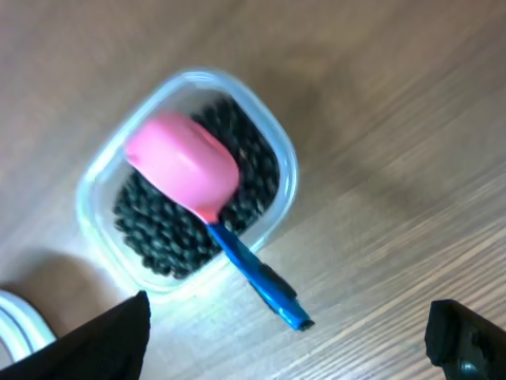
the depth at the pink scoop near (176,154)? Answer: 7.9 in or so.
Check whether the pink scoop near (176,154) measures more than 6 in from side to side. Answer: No.
